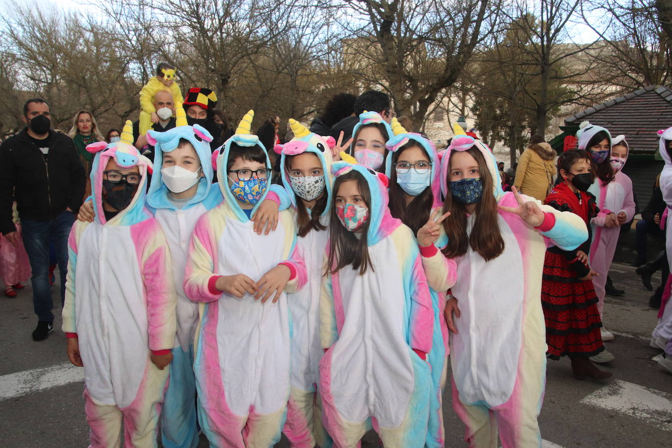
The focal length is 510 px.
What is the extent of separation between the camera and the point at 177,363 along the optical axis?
3.02m

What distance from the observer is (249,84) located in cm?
1747

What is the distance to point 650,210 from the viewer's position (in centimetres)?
638

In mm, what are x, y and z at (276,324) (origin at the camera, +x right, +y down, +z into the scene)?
(-324, 541, 2744)

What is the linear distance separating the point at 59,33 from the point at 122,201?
2499 cm

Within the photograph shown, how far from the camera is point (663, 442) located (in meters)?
3.34

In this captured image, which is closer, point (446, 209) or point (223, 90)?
point (446, 209)

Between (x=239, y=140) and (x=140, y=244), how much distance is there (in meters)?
0.80

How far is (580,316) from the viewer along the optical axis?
387 centimetres

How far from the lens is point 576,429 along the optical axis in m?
3.53

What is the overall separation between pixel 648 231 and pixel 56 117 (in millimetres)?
22497

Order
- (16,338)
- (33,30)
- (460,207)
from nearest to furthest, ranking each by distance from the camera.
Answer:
(460,207)
(16,338)
(33,30)

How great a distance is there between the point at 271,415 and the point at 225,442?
287 mm

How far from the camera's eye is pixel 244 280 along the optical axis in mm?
2471

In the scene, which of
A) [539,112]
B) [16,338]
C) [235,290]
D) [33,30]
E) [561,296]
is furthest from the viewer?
[33,30]

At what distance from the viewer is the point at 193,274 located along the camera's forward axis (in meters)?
2.66

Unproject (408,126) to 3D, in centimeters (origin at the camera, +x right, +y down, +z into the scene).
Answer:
(68, -91, 473)

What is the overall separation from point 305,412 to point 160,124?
3.42m

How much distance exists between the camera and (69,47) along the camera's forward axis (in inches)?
886

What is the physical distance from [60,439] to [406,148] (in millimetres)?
2979

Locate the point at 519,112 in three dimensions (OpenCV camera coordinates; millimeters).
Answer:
(9112, -5545, 25188)

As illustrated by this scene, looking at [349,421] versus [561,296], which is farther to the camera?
[561,296]

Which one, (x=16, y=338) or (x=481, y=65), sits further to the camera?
(x=481, y=65)
